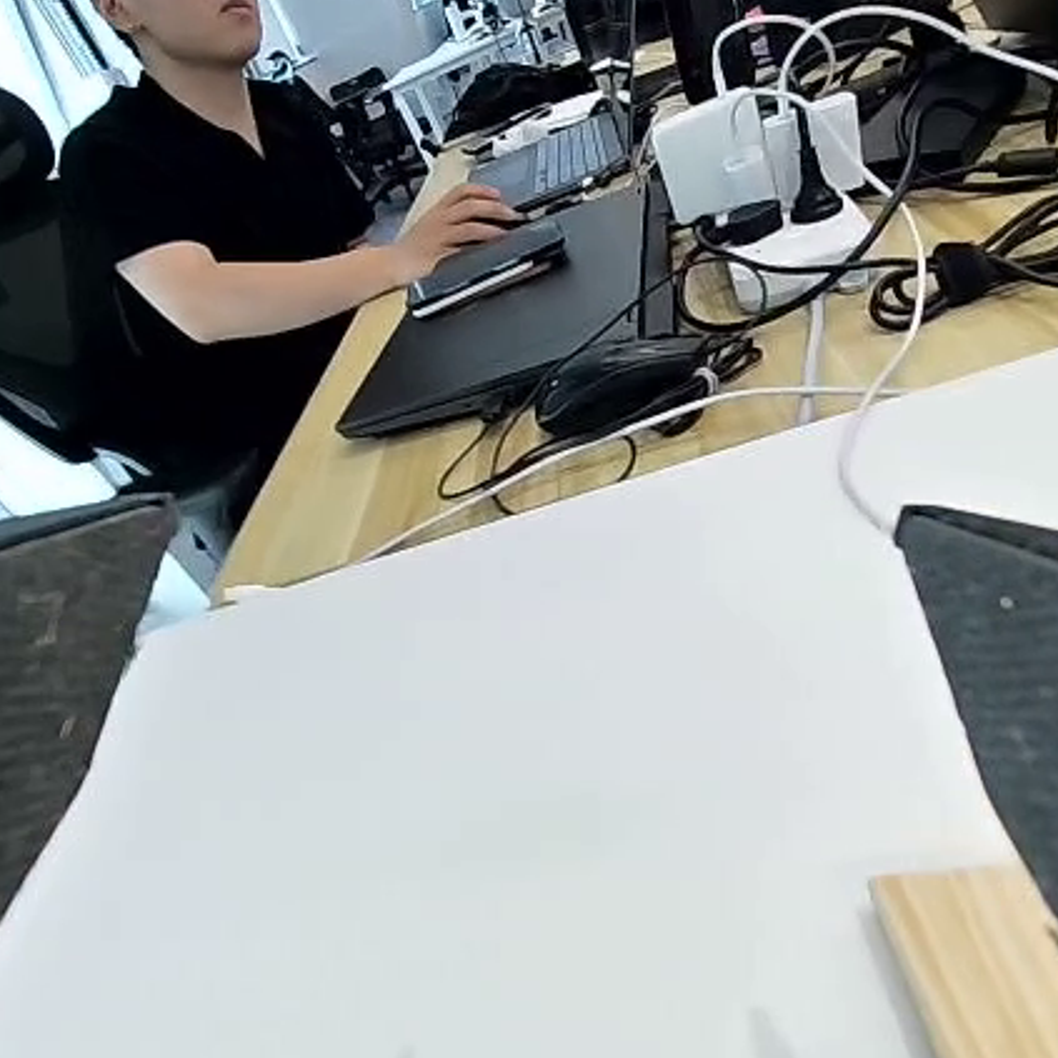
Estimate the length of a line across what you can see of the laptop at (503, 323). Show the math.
True size ≈ 26.8 cm
Edges: (358, 391), (669, 247)
Apparent size = √((669 - 358)² + (391 - 247)²) = 343 px
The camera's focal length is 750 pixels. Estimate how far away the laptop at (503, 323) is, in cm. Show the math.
Distance = focal length × true size / apparent size = 750 × 26.8 / 343 = 58.6 cm
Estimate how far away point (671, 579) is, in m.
0.325
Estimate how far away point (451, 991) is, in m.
0.229
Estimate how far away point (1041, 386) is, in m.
0.327
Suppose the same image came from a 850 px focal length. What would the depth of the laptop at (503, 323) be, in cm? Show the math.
Distance = focal length × true size / apparent size = 850 × 26.8 / 343 = 66.4 cm
